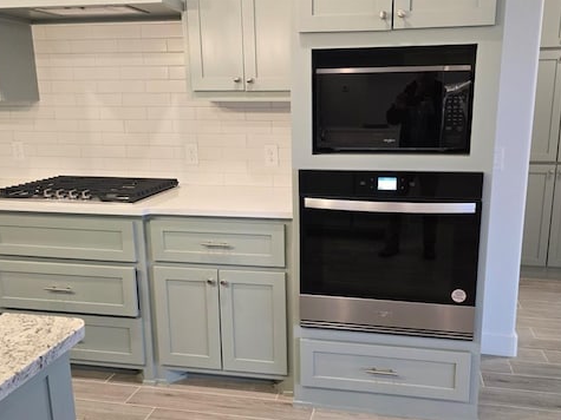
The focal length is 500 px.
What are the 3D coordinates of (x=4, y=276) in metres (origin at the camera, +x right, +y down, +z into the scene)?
(-1.38, 0.33, 2.60)

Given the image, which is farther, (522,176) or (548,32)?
(548,32)

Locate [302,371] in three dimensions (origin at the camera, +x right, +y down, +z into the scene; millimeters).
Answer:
(104, 740, 2297)

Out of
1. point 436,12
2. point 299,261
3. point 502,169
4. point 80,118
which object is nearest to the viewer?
point 436,12

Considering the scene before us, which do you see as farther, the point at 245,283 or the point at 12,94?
the point at 12,94

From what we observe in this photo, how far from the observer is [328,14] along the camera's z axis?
1.93 m

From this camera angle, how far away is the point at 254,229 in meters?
2.28

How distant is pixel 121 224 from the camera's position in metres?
2.38

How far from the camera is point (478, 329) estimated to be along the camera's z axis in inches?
80.4

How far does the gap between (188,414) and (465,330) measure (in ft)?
4.31

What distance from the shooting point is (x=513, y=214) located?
8.56 ft

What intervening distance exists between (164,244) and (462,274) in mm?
1347

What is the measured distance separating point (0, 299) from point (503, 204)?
2.65 metres

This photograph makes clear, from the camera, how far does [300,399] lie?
7.71 ft

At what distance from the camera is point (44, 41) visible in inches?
118

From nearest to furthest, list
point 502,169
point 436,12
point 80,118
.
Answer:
point 436,12
point 502,169
point 80,118

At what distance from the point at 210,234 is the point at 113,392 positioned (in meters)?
0.97

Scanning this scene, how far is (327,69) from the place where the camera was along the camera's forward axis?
200 centimetres

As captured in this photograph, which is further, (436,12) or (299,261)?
(299,261)

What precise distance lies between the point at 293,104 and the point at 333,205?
445mm

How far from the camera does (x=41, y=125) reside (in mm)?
3128

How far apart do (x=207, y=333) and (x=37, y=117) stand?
1739 millimetres

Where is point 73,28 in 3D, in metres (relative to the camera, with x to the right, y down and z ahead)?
(-1.18, -1.04, 2.95)
